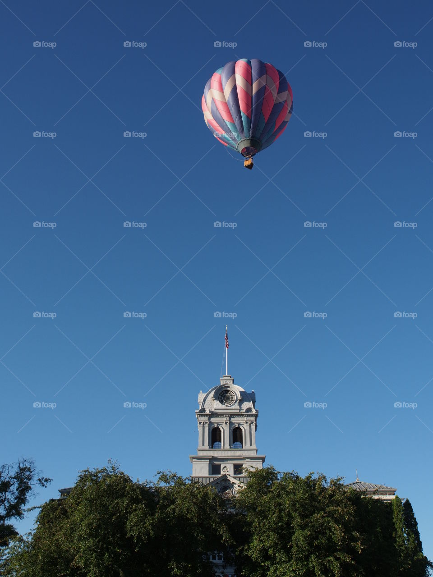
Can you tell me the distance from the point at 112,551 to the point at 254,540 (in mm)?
10998

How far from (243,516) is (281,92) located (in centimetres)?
3561

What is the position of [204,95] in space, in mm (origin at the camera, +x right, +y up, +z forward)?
(-1078, 16760, 47094)

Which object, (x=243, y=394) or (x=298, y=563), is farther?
(x=243, y=394)

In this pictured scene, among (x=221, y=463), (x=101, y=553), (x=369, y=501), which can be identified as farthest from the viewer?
(x=221, y=463)

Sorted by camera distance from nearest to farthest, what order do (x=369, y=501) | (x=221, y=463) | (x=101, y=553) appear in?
1. (x=101, y=553)
2. (x=369, y=501)
3. (x=221, y=463)

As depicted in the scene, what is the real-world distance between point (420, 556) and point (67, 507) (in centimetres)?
3293

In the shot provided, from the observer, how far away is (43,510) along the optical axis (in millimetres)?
47625

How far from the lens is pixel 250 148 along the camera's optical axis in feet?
146

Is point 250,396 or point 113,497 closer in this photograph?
point 113,497

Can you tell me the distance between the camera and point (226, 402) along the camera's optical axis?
7750cm

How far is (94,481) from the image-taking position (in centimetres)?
4469

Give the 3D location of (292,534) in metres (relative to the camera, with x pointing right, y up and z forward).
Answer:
(6.02, -19.52, 42.91)

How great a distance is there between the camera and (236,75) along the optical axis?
1729 inches

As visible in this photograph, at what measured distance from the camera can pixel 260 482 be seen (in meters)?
47.3

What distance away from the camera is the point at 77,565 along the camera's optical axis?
39.6 metres

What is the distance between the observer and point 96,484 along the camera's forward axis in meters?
43.2

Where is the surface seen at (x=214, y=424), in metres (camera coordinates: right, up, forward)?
(-0.28, -19.11, 75.88)

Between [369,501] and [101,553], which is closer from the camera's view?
[101,553]

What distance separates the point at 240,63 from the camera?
4428 centimetres

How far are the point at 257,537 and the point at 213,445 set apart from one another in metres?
33.2

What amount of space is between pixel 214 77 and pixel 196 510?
35.5m

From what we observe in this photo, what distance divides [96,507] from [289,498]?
49.9 ft
